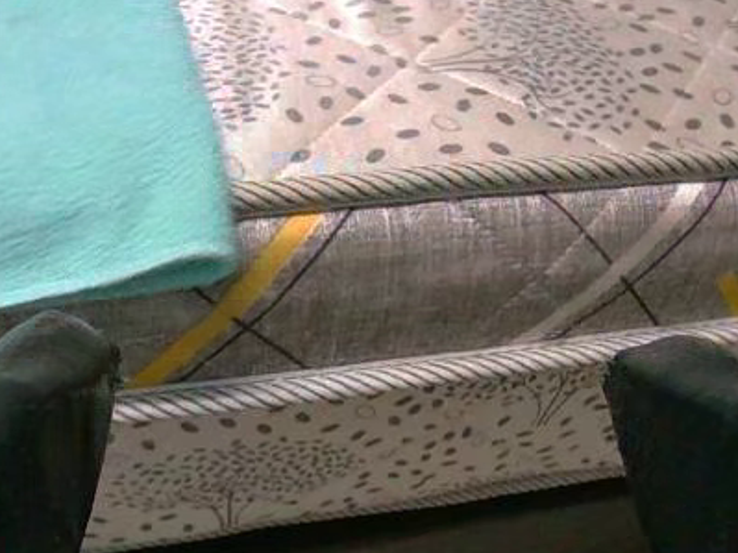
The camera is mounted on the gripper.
<question>Seen from the camera, which is farther off, the spot at pixel 727,466 or the spot at pixel 187,491?</question>
<answer>spot at pixel 187,491</answer>
<question>Seen from the camera, which is farther off, the spot at pixel 644,418 or the spot at pixel 688,252?</question>
<answer>spot at pixel 688,252</answer>
<question>Seen from the camera, which is farther off, the spot at pixel 461,184 or the spot at pixel 467,407?</question>
<answer>spot at pixel 467,407</answer>
<question>What's the distance from my viewpoint to the spot at pixel 37,370, in centimeters? Leave out the unit.</question>
<answer>7.5</answer>
